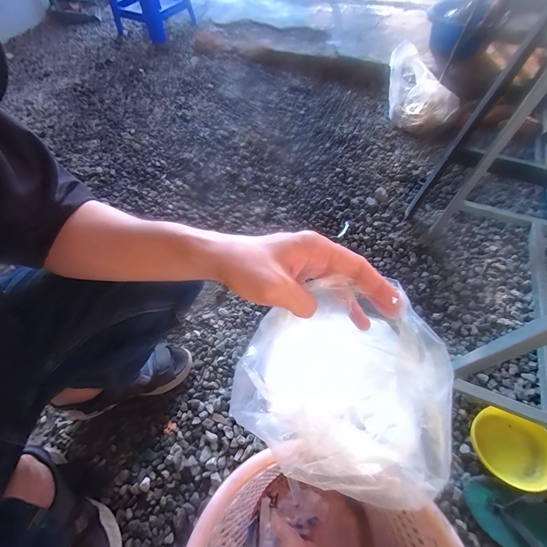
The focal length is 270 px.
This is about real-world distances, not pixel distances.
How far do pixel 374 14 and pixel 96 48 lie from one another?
1560 mm

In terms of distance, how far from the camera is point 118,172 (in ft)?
3.39

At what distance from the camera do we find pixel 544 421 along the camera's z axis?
442 mm

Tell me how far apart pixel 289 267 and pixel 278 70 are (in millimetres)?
1429

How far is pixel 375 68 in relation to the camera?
120.6 cm

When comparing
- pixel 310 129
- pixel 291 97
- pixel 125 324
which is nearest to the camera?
pixel 125 324

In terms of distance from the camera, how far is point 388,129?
1.11 metres

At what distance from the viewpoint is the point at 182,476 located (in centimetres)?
55.7

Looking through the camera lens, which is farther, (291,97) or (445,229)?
(291,97)

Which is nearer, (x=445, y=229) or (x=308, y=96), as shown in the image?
(x=445, y=229)

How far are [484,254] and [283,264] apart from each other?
0.82 m

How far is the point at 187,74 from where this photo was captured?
134.5 cm

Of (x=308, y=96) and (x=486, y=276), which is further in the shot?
(x=308, y=96)

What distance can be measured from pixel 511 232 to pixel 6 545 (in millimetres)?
1230

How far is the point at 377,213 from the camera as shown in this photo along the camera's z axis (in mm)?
872

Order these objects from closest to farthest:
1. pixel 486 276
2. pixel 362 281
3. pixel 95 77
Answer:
pixel 362 281
pixel 486 276
pixel 95 77

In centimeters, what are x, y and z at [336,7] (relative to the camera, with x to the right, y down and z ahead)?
(36.1, -152.2, 156.6)

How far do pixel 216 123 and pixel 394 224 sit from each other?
0.83 m

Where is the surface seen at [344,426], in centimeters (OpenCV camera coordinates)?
(7.1, 15.4, 27.6)

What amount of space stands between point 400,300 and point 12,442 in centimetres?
50.6

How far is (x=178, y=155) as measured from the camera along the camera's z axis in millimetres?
1058

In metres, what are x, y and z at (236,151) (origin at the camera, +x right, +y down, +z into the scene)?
(-0.143, -0.473, 1.058)

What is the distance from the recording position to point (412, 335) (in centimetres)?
22.6
